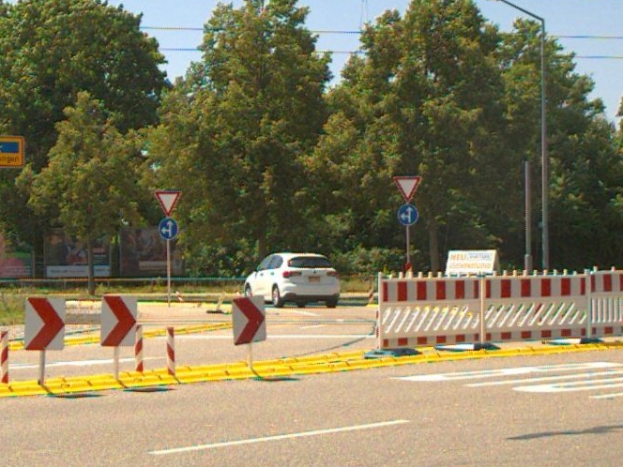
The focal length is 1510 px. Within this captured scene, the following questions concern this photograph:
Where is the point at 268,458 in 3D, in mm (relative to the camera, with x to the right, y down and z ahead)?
(-304, 1501, 10623)

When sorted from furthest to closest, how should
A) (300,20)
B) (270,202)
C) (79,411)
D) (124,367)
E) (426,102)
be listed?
(300,20)
(270,202)
(426,102)
(124,367)
(79,411)

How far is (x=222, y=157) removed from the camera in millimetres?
60968

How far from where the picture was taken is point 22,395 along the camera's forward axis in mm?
14535

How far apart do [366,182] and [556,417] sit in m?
42.6

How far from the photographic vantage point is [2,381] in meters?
15.7

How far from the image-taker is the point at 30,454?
10.5 metres

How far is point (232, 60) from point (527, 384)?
162 ft

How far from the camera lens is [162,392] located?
15418 mm

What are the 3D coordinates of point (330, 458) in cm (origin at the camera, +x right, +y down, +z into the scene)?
(13, 149, 1058)

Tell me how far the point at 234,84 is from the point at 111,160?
8.53m

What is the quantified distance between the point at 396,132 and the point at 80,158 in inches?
671

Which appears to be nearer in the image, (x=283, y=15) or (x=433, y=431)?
(x=433, y=431)

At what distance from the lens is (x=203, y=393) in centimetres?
1519

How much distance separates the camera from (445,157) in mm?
56032

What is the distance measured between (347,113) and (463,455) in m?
49.6

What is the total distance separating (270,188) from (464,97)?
329 inches

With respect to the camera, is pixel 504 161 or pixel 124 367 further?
pixel 504 161

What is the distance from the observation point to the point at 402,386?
1595cm

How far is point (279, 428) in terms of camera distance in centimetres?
1224

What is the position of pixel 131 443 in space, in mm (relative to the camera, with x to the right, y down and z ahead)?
(-1333, 1482, 11148)

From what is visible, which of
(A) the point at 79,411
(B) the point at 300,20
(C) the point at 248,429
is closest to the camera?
(C) the point at 248,429

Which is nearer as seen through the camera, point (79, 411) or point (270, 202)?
point (79, 411)
